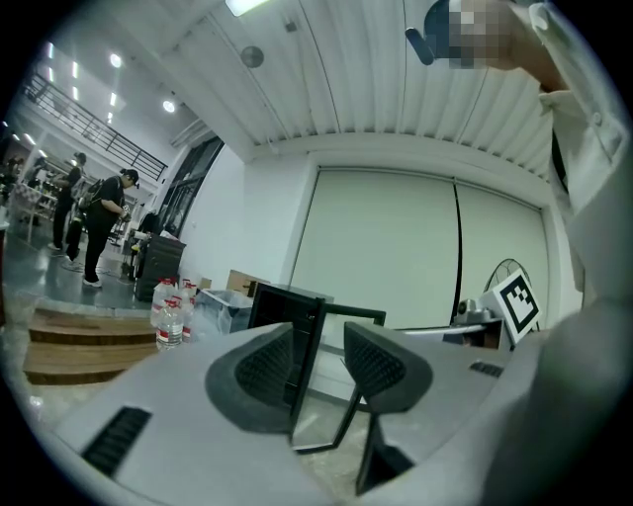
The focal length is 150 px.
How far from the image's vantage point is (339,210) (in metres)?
1.662

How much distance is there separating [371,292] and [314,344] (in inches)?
37.47

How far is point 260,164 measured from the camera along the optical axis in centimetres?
200.6

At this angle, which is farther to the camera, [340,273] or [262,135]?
[262,135]

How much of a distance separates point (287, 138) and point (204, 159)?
365.1 centimetres

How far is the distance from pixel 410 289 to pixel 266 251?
1.510m

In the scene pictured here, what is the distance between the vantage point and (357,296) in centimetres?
138.4

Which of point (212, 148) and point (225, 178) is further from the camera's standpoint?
point (212, 148)

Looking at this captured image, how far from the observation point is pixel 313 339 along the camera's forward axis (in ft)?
1.893

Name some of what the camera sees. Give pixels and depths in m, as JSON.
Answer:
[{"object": "fridge", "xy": [276, 307], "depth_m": 0.878}]

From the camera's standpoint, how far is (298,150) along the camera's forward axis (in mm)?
1789

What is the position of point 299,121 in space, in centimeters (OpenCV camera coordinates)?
(-23.1, -161.6, 150.8)

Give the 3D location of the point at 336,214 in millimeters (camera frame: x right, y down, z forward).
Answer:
(217, -403, 1661)

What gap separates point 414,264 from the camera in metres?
1.305

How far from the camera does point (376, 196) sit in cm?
158.4

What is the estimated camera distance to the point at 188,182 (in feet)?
10.517

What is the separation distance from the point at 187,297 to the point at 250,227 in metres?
1.071
